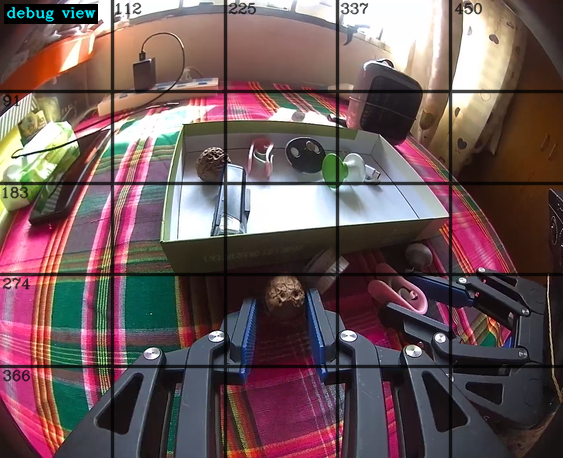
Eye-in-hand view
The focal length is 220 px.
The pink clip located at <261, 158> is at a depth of 19.5 cm.
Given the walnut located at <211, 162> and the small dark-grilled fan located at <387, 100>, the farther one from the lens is the small dark-grilled fan.
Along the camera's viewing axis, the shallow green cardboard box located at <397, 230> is 14.8 cm out.
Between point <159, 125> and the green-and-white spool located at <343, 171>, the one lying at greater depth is point <159, 125>.
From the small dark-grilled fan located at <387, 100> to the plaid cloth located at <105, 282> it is 38.9 cm.
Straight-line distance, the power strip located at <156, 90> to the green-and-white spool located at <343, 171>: 37.2 cm.
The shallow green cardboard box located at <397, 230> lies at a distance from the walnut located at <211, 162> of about 15.5 cm.
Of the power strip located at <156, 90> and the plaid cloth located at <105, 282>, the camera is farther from the power strip.
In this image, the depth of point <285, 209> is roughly 17.5 cm.
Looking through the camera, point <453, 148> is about 62.7 cm away.
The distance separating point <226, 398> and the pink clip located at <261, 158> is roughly 19.3 cm.
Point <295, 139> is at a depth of 20.1 cm.
